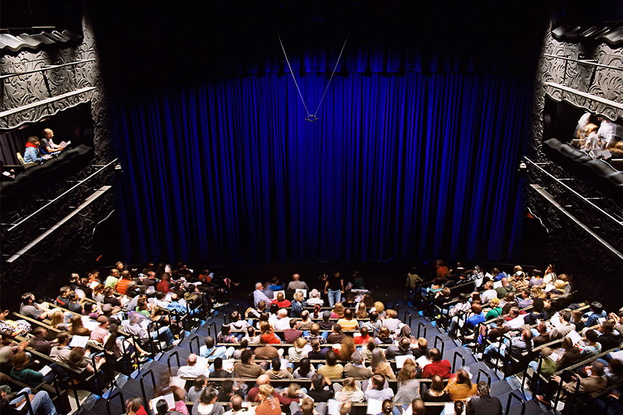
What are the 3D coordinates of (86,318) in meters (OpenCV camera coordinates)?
(-4.46, 2.20, 9.75)

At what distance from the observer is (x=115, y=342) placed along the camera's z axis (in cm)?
878

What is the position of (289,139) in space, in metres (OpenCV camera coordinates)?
(-0.59, -1.83, 13.24)

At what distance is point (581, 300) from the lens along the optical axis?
10.5m

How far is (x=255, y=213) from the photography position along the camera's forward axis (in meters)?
13.9

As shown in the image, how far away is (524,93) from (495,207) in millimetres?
3041

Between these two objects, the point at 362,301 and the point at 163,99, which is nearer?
the point at 362,301

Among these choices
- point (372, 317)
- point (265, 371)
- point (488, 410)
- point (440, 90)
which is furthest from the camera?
point (440, 90)

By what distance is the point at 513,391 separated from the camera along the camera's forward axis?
829 cm

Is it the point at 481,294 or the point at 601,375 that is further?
the point at 481,294

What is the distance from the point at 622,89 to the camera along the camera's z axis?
823cm

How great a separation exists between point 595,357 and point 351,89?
821 centimetres

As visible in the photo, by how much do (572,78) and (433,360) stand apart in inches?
252

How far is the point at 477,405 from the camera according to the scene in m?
6.78

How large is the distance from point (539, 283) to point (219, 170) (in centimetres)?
856

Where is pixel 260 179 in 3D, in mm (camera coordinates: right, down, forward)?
(-1411, -782, 13602)

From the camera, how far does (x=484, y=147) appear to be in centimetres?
1284

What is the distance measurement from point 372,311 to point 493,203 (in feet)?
17.9

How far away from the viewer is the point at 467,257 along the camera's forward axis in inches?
540

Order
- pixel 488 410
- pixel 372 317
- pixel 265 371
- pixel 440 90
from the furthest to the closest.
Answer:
pixel 440 90 > pixel 372 317 > pixel 265 371 > pixel 488 410

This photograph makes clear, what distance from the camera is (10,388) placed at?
781 cm

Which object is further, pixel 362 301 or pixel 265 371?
pixel 362 301

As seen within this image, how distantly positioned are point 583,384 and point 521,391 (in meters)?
1.10
